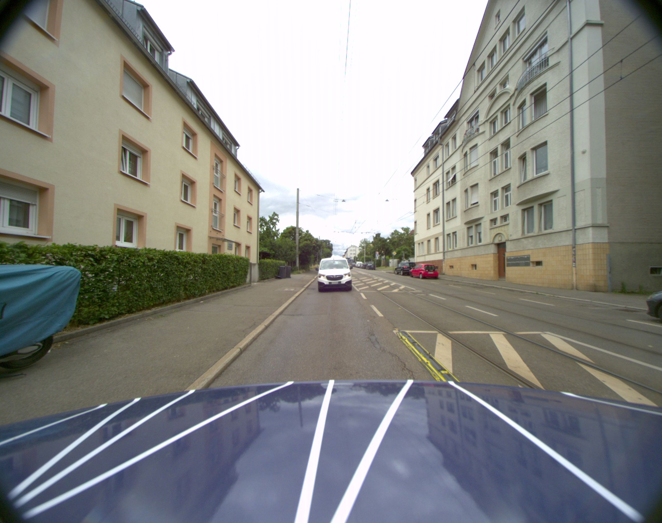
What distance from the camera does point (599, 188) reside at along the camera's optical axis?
1079cm

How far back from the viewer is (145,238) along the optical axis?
9.15m

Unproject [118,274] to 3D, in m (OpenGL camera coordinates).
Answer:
(-4.65, -0.23, -5.06)

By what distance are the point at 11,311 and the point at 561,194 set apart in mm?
18833

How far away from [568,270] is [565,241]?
4.80 ft

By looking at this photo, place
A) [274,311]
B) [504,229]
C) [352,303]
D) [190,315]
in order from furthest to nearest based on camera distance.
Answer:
[504,229] → [352,303] → [274,311] → [190,315]

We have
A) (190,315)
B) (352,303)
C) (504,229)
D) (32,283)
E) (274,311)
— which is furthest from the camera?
(504,229)

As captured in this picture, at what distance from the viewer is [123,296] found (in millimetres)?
5317

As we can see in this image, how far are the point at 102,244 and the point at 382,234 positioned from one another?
187ft

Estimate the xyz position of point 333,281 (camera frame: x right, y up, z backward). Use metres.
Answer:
(0.07, -0.86, -11.44)

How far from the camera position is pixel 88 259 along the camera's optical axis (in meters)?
4.47

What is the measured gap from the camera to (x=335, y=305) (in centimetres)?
828

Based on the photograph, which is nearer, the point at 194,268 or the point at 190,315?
the point at 190,315

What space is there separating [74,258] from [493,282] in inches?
737

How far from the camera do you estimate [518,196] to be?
14.8 m

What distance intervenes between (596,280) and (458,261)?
1157 cm

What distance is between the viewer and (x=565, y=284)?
11.9 m

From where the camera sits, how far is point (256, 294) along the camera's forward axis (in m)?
10.8

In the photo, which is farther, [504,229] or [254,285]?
[504,229]

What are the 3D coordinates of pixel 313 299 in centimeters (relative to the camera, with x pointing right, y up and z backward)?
(-82, -156, -1033)

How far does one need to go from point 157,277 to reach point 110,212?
374 cm

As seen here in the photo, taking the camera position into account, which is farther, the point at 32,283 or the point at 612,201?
the point at 612,201

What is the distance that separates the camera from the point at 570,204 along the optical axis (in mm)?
11706
